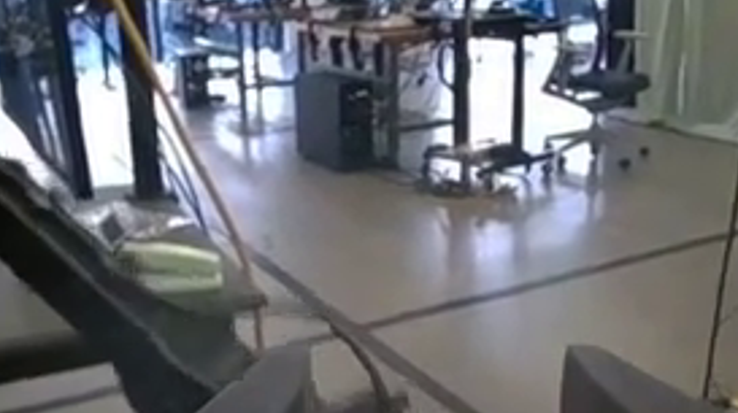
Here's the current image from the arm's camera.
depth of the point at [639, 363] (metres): 2.9
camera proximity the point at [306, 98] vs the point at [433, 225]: point at [433, 225]
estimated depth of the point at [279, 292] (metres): 3.5
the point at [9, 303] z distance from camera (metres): 1.0
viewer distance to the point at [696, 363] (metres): 2.9
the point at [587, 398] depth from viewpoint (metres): 0.1
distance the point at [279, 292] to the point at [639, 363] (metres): 1.4
